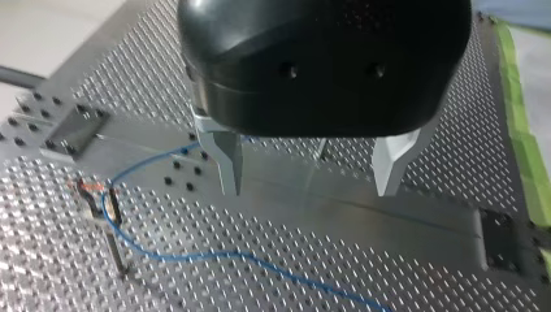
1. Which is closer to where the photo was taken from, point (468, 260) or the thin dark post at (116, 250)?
the thin dark post at (116, 250)
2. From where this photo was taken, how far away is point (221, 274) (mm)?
468 millimetres
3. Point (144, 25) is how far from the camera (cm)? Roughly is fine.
76 centimetres
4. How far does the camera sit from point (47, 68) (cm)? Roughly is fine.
162 centimetres
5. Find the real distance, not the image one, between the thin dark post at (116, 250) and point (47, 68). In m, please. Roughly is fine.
1.52 metres
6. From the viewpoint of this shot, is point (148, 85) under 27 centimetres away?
no
